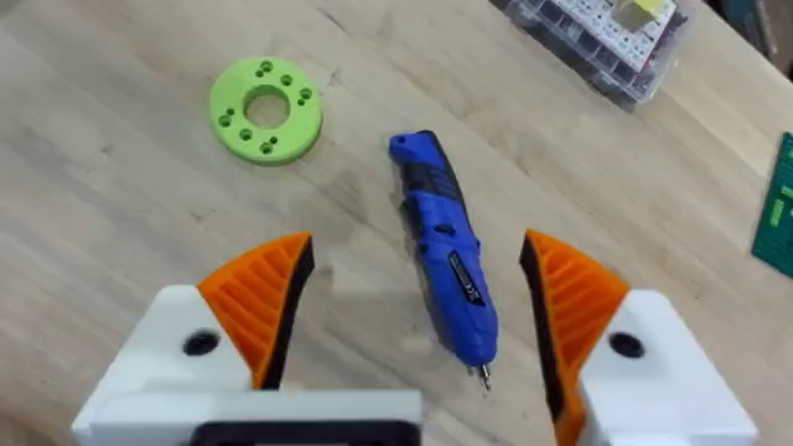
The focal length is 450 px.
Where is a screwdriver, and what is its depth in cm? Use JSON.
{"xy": [442, 253], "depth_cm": 35.7}
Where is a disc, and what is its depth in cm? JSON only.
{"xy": [265, 110], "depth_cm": 38.9}
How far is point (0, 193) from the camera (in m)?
0.338
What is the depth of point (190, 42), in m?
0.382
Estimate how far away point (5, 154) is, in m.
0.341
